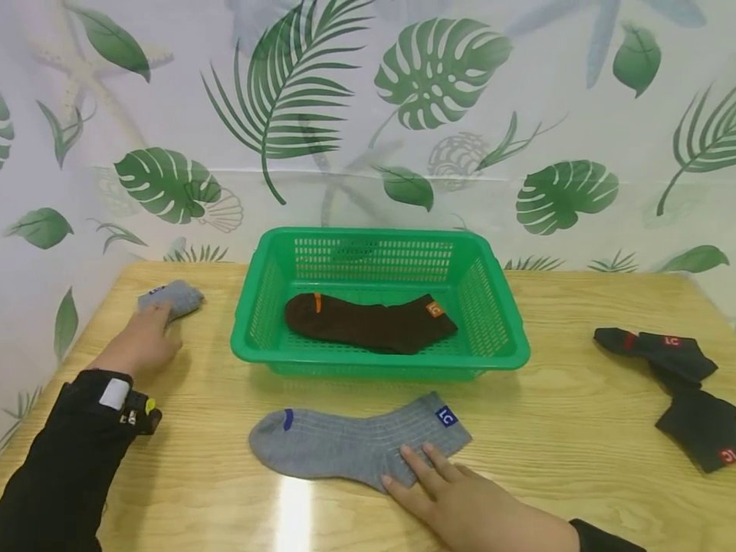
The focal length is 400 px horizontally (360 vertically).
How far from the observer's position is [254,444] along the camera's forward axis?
460mm

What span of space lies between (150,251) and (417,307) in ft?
1.558

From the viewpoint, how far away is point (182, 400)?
0.504 meters

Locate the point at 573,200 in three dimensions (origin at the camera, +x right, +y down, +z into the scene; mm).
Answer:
(309, -126, 618)

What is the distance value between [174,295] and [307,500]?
366mm

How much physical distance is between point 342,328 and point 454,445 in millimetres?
228

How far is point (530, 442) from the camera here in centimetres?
49.3

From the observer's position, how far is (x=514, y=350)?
46.6 centimetres

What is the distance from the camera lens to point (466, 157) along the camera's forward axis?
0.553 m

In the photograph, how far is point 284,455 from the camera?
455mm

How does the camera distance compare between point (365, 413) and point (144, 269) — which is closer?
point (365, 413)

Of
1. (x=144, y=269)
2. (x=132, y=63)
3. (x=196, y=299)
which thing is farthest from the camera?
(x=144, y=269)

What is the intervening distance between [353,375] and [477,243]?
0.285 metres

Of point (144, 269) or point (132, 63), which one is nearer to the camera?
point (132, 63)

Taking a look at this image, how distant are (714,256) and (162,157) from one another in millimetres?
882

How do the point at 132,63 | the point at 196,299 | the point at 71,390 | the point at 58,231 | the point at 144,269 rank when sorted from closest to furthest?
the point at 71,390, the point at 132,63, the point at 58,231, the point at 196,299, the point at 144,269

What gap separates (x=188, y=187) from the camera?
0.576 meters

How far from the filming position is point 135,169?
0.554 m

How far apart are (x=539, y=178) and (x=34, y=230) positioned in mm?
664

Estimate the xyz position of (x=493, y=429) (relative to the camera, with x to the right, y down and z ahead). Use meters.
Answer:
(0.155, 0.210, 0.502)

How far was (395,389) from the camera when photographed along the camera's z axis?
53.7cm

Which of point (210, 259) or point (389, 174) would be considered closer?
point (389, 174)

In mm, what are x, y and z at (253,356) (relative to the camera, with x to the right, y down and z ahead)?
(-133, 104, 453)
